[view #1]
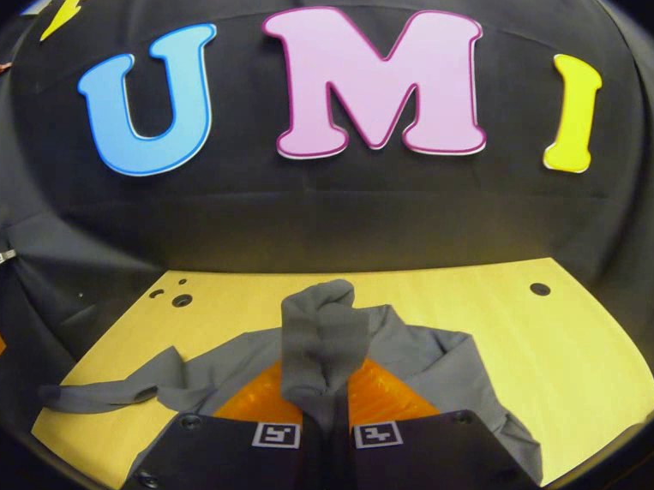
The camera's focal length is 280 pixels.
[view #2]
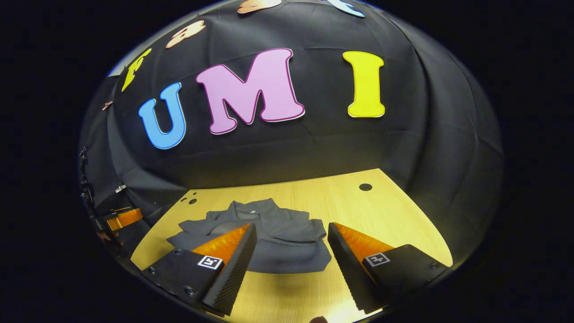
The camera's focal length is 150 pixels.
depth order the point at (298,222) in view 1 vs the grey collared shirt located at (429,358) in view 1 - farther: the point at (298,222) in view 1
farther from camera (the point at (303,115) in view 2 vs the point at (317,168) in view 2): the point at (317,168) in view 2
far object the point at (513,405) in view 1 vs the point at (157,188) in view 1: the point at (157,188) in view 1
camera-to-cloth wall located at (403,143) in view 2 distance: 51.3 centimeters
